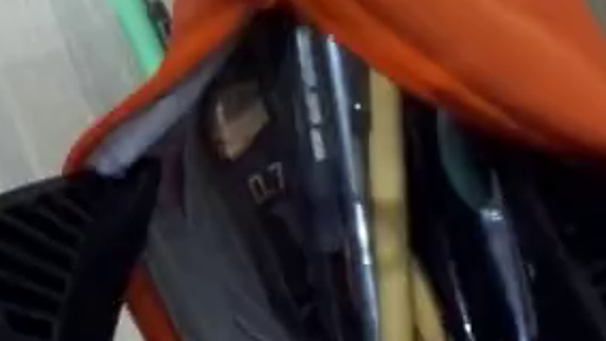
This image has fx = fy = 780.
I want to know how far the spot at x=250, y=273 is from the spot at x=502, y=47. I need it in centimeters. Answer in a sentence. That's roughly 10.6 cm.
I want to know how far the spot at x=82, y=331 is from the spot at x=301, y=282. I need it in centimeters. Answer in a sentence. That's roughly 8.7 cm.
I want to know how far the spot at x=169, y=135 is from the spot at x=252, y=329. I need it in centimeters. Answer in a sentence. That's roughly 6.5 cm.
